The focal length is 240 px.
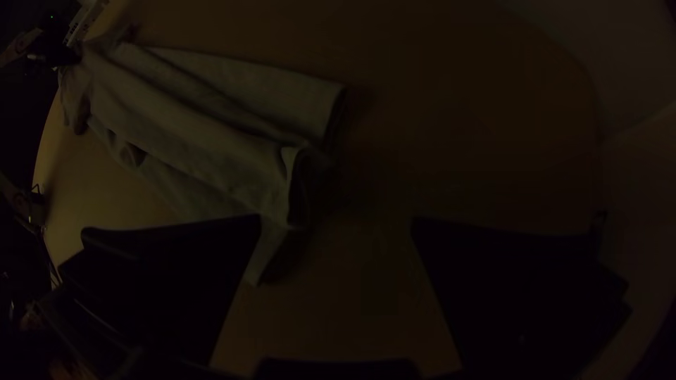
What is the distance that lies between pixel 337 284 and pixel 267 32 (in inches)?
9.93

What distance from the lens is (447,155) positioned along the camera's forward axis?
18.3 centimetres

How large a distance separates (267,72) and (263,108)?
0.037 m

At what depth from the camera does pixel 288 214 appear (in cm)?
14.8

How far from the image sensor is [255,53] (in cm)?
22.2

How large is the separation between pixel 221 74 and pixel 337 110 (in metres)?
0.127

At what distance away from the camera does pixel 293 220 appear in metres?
0.149

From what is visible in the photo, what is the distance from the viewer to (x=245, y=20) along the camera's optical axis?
0.778 feet

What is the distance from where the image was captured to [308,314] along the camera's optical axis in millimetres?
166

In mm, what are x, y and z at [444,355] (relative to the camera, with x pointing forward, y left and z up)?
(144, -95, -171)

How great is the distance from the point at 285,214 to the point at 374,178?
0.243 ft

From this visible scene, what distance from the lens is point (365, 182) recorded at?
185 millimetres

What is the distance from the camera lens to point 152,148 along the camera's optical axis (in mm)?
195

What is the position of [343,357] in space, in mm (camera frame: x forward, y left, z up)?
(154, -6, -167)

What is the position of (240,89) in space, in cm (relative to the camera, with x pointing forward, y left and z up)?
(20.5, 8.9, 6.6)

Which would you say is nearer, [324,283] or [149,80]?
[324,283]

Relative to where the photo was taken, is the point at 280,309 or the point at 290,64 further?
the point at 290,64

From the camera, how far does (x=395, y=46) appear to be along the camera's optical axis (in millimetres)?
209

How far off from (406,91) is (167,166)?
23.6 centimetres

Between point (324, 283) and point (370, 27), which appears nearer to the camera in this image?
point (324, 283)

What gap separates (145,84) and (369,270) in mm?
317
